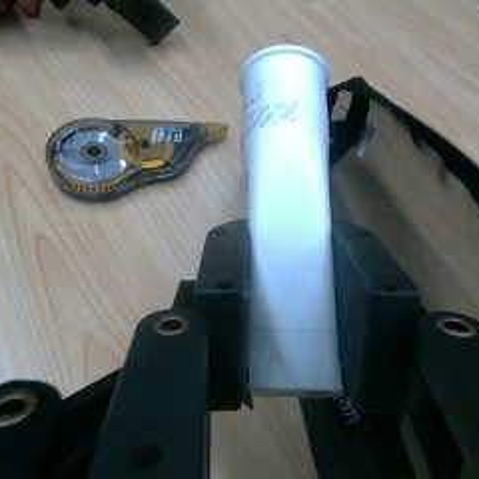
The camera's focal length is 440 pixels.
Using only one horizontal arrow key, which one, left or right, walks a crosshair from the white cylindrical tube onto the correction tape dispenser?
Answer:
left
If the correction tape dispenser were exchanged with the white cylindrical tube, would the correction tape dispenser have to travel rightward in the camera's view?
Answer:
yes
